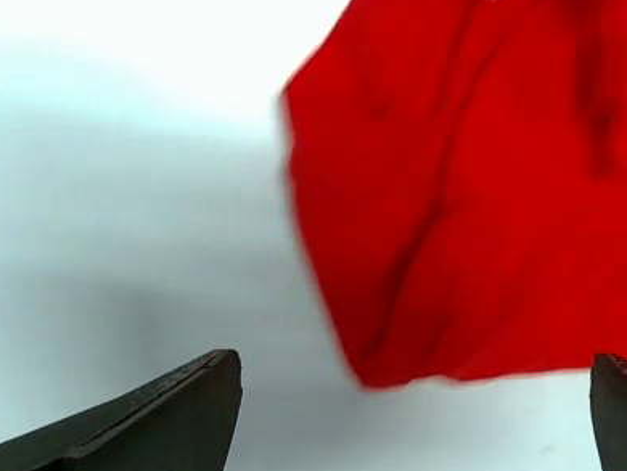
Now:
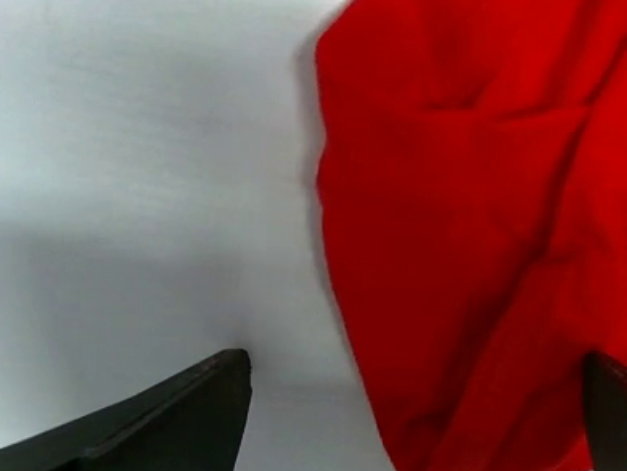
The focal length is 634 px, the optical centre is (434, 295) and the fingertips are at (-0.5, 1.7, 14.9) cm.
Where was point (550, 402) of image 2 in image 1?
[459, 327]
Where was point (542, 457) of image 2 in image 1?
[456, 369]
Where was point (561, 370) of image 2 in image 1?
[458, 302]
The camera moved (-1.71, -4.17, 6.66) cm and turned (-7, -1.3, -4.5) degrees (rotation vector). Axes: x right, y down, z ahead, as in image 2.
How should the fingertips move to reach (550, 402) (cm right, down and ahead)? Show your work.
Match in image 1: (459, 327)
Lens distortion: small
Without the rotation = (459, 327) rotated by (7, 1.3, 4.5) degrees = (474, 252)
Disparity in y = 252 - 402 = -150 px
Pixels from centre = 252 - 295 = -43 px
Depth = (focal length · move down - pixels from centre · move ahead) / disparity = (634 · (-4.17) - (-43) · 6.66) / (-150) = (-2643.78 - (-286.38)) / (-150) = -2357.4 / (-150) = 15.7 cm
Right of the camera = (x - centre x) · depth / focal length = (550 - 434) · 15.7 / 634 = 2.9 cm
Down from the camera = (y - centre y) · depth / focal length = (402 - 295) · 15.7 / 634 = 2.6 cm
From the fingertips = (right, down, depth) - fingertips = (2.9, 2.6, 15.7) - (-0.5, 1.7, 14.9) = (3.4, 0.9, 0.8) cm
Is that point where the fingertips would close? maybe
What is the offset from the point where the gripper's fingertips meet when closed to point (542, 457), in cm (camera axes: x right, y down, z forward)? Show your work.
Match in image 1: (456, 369)
Lens distortion: small
Without the rotation = (456, 369) rotated by (7, 1.3, 4.5) degrees = (467, 293)
Disparity in y = 293 - 457 = -164 px
Pixels from centre = 293 - 295 = -2 px
Depth = (focal length · move down - pixels from centre · move ahead) / disparity = (634 · (-4.17) - (-2) · 6.66) / (-164) = (-2643.78 - (-13.32)) / (-164) = -2630.46 / (-164) = 16.0 cm
Right of the camera = (x - centre x) · depth / focal length = (542 - 434) · 16.0 / 634 = 2.7 cm
Down from the camera = (y - centre y) · depth / focal length = (457 - 295) · 16.0 / 634 = 4.1 cm
From the fingertips = (right, down, depth) - fingertips = (2.7, 4.1, 16.0) - (-0.5, 1.7, 14.9) = (3.2, 2.4, 1.1) cm
Is that point where the fingertips would close? no
